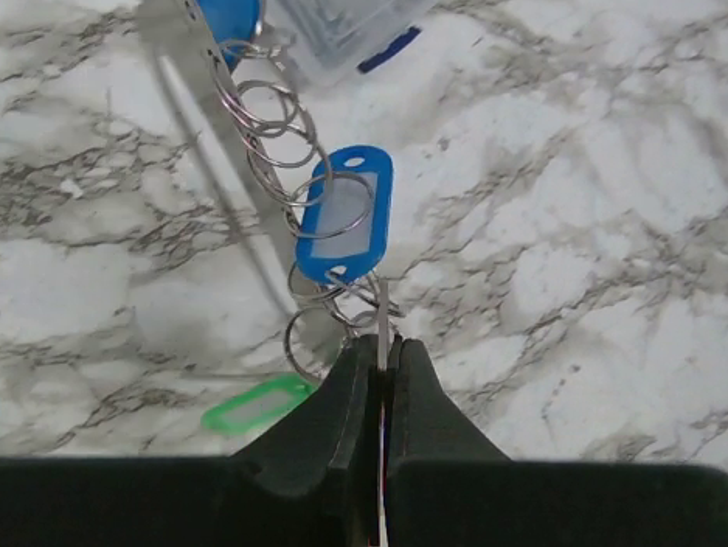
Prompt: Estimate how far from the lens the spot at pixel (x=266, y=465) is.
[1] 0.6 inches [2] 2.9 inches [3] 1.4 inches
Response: 2

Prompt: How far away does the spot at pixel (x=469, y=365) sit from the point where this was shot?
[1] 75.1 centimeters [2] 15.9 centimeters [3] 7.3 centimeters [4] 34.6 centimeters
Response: 4

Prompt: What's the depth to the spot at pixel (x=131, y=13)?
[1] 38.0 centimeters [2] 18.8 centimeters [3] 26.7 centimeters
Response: 3

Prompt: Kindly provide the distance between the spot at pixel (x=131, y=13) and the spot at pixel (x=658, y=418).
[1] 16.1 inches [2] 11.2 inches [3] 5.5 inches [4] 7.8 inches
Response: 1

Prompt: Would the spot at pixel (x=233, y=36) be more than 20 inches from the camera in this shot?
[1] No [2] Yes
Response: 1

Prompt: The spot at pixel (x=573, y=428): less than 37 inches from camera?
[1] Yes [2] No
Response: 1

